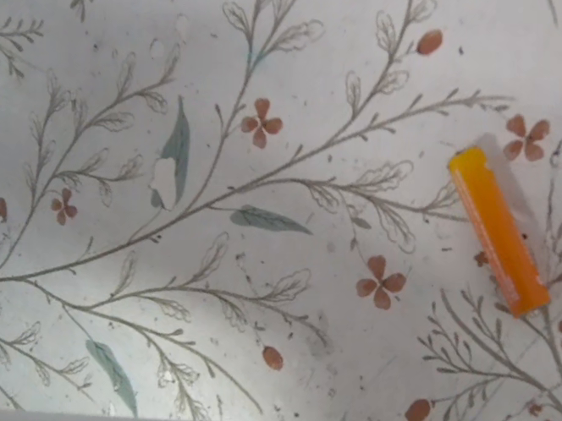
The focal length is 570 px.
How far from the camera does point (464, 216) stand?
0.494 ft

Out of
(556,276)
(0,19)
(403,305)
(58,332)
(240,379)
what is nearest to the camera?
(556,276)

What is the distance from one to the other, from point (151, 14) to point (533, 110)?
0.14 m

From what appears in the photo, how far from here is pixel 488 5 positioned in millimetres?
155

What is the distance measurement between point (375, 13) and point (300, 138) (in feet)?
0.13

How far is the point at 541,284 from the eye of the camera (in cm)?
13.0

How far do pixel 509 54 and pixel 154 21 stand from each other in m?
0.12

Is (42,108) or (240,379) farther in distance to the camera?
(42,108)

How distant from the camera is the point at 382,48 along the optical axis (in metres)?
0.17

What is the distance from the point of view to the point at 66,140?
9.30 inches

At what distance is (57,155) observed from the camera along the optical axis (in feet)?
0.78

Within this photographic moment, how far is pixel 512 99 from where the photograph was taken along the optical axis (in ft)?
0.48

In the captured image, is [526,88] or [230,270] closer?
[526,88]

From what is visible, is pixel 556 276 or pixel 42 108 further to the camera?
pixel 42 108

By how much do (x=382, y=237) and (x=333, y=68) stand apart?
0.05 m

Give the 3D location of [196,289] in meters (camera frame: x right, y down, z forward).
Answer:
(-0.026, 0.025, 0.196)

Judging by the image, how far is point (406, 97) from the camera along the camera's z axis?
0.539 ft

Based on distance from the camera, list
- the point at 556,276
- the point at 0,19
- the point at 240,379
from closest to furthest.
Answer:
the point at 556,276 → the point at 240,379 → the point at 0,19

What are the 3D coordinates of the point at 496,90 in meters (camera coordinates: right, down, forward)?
(0.059, -0.030, 0.150)

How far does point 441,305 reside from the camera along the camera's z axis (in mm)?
150

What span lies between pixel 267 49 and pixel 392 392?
10.7 centimetres

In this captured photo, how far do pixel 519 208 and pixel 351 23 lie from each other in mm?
73

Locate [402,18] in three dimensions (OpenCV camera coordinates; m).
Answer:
(0.036, -0.051, 0.168)
